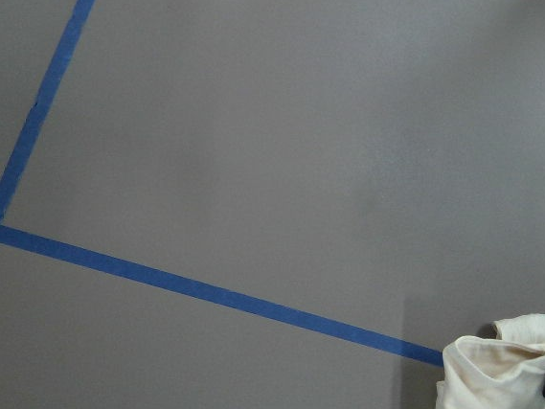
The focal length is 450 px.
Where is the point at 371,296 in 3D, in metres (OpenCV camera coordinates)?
(0.066, 0.062, 0.303)

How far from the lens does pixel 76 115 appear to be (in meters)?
0.269

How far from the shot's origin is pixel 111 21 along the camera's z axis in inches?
11.12

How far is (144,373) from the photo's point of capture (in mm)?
259

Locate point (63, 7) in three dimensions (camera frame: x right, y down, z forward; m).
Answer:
(-0.132, -0.125, 0.276)

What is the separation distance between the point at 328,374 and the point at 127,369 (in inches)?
4.87

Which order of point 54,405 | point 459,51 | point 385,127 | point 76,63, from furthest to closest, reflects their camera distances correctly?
point 459,51
point 385,127
point 76,63
point 54,405

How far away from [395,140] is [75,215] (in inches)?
8.72

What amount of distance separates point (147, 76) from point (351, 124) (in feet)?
0.471

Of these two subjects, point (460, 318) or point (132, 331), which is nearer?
point (132, 331)

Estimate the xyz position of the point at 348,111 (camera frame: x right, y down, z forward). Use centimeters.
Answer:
(5.4, -6.6, 31.8)

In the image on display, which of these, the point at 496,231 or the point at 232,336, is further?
the point at 496,231

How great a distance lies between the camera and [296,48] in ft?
1.032

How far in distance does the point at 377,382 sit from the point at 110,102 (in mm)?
249

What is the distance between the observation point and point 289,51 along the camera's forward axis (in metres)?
0.312

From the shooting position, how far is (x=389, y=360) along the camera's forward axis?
300mm

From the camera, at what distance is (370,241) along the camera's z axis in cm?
30.8

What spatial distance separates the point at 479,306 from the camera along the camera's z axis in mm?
323

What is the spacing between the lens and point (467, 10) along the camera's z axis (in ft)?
1.177

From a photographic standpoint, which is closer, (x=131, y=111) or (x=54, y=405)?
(x=54, y=405)

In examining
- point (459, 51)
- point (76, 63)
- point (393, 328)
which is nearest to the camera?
point (76, 63)

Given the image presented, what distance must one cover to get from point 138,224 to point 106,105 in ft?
0.253

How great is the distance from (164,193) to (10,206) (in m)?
0.087
